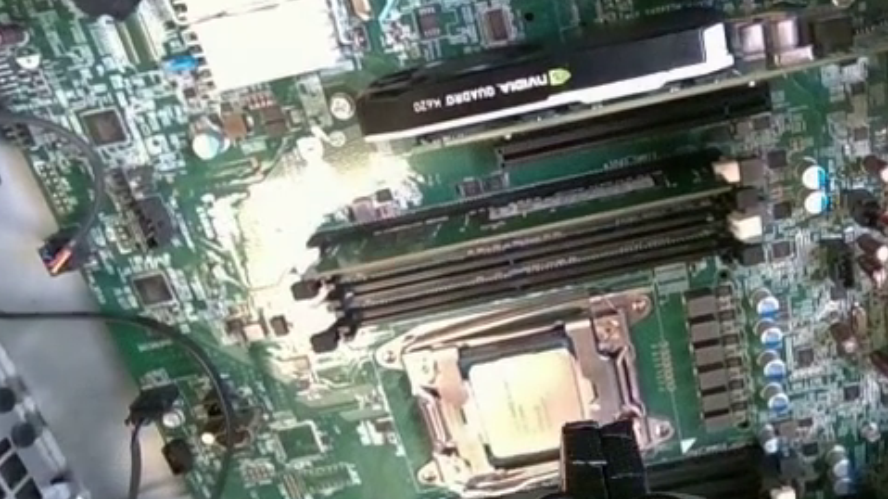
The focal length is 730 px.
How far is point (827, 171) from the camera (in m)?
0.251
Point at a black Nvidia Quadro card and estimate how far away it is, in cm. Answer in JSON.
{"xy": [640, 58], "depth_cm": 16.6}
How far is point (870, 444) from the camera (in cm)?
29.5
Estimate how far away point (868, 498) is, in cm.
30.4
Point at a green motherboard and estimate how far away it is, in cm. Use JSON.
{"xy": [573, 282], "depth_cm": 26.1}
